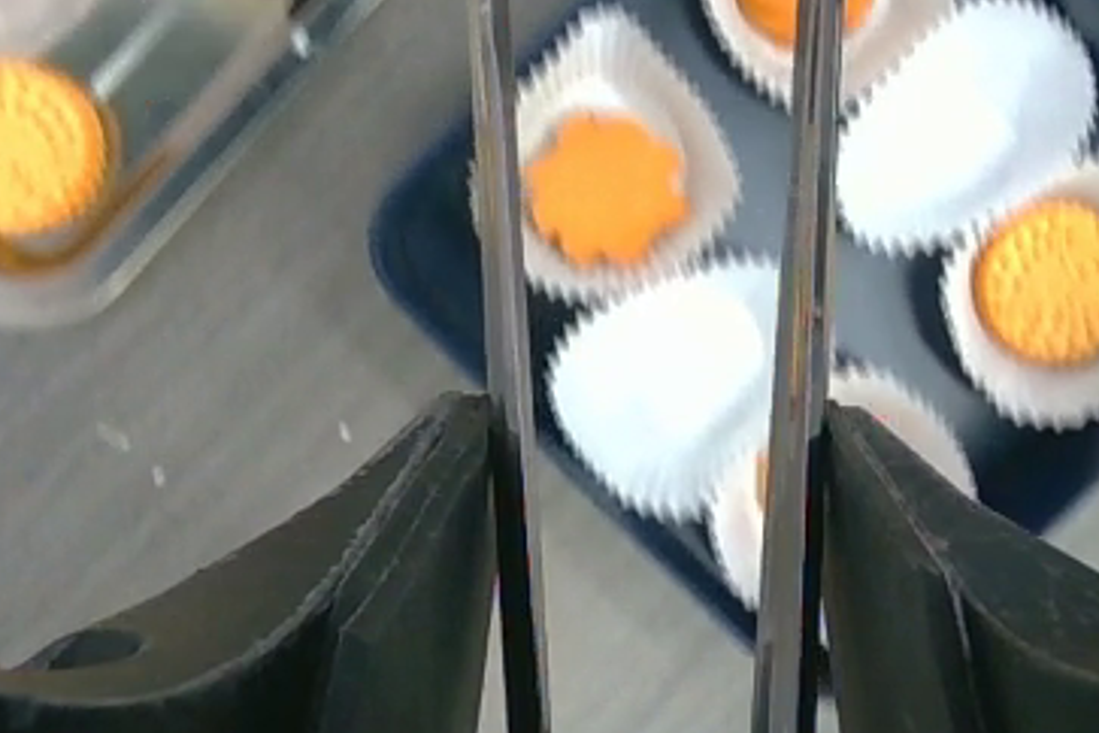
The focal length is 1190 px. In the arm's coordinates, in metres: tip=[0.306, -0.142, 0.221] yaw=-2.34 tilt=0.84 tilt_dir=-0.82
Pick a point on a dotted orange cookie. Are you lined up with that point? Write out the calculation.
Dotted orange cookie: pixel (16, 140)
Going straight down, the gripper lands at: (625, 319)
Offset right in the picture ≈ -0.167 m
Offset up in the picture ≈ 0.049 m
Picture right, in the arm's axes = (cos(yaw), sin(yaw)) = (cos(-2.34), sin(-2.34)) = (-0.696, -0.718)
Picture up, in the arm's axes = (-sin(yaw), cos(yaw)) = (0.718, -0.696)
Move = offset right × picture right + offset up × picture up = -0.167 × (-0.696, -0.718) + 0.049 × (0.718, -0.696) = (0.151, 0.086) m
Goal = tip + move = (0.306, -0.142) + (0.151, 0.086) = (0.457, -0.056) m
Length of the move = √(0.151² + 0.086²) = 0.174 m
Lined up (within 0.02 m)? 0.174 ≥ 0.02, so no
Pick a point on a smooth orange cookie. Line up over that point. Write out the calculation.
Smooth orange cookie: pixel (1058, 283)
Going straight down, the gripper lands at: (625, 319)
Offset right in the picture ≈ 0.127 m
Offset up in the picture ≈ 0.008 m
Picture right, in the arm's axes = (cos(yaw), sin(yaw)) = (cos(-2.34), sin(-2.34)) = (-0.696, -0.718)
Picture up, in the arm's axes = (-sin(yaw), cos(yaw)) = (0.718, -0.696)
Move = offset right × picture right + offset up × picture up = 0.127 × (-0.696, -0.718) + 0.008 × (0.718, -0.696) = (-0.083, -0.097) m
Goal = tip + move = (0.306, -0.142) + (-0.083, -0.097) = (0.223, -0.239) m
Length of the move = √((-0.083)² + (-0.097)²) = 0.128 m
Lined up before moving (within 0.02 m)? 0.128 ≥ 0.02, so no
